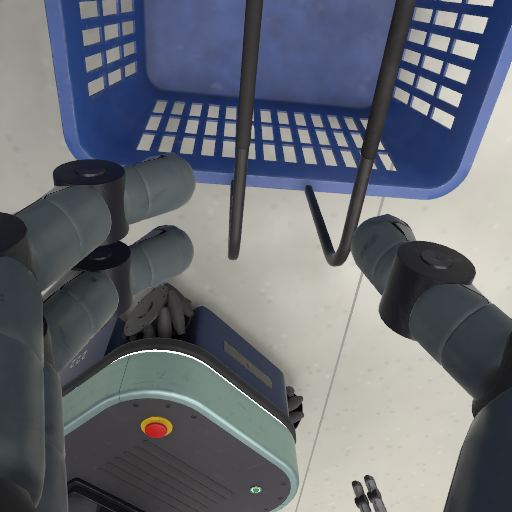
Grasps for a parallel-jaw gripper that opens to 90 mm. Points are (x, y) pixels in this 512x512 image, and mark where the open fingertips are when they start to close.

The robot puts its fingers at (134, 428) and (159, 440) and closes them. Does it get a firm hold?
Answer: No

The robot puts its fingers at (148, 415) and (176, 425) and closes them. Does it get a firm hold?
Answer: No

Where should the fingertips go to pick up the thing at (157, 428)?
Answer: [[134, 415], [176, 436]]

